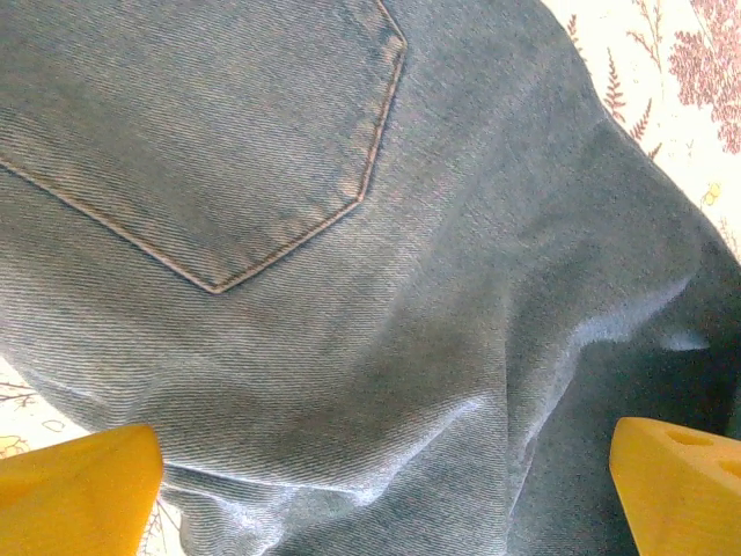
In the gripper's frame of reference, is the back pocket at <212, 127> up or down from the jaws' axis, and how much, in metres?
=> 0.050 metres up
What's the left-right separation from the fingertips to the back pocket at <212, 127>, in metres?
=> 0.061 metres left
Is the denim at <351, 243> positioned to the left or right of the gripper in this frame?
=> left
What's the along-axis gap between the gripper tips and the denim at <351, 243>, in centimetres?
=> 10.0 centimetres
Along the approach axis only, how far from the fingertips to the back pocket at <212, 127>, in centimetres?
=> 10.2 centimetres
